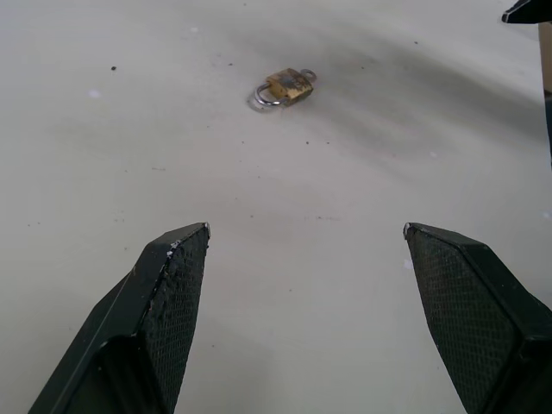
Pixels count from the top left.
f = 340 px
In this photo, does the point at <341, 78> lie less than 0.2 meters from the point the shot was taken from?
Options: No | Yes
No
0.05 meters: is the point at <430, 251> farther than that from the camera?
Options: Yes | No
Yes
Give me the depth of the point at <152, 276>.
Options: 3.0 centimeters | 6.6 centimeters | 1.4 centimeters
6.6 centimeters
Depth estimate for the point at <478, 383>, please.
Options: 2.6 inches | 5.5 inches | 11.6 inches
2.6 inches
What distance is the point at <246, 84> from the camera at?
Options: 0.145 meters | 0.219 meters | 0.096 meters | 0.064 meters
0.219 meters
